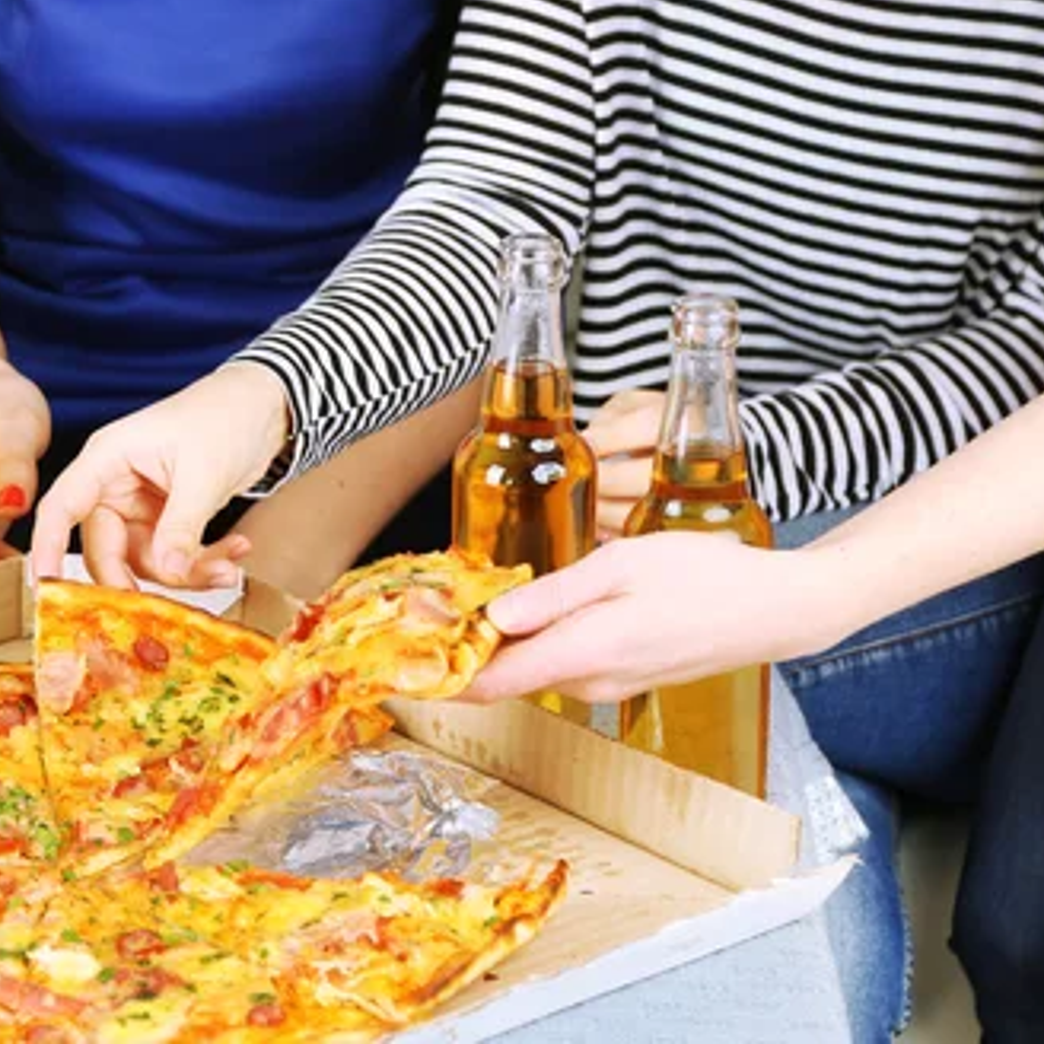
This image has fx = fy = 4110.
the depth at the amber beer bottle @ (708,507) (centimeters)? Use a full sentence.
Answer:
The z-distance from the camera to the amber beer bottle @ (708,507) is 178.3 cm.
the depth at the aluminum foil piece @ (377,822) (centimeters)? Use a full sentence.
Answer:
The z-distance from the camera to the aluminum foil piece @ (377,822) is 171.2 cm.
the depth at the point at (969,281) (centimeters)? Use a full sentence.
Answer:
The z-distance from the camera to the point at (969,281) is 233.4 cm.
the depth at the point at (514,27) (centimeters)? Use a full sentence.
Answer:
The z-distance from the camera to the point at (514,27) is 231.8 cm.
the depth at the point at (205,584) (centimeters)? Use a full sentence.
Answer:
The z-distance from the camera to the point at (205,584) is 193.0 cm.
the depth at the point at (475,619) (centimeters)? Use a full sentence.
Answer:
The z-distance from the camera to the point at (475,619) is 172.9 cm.
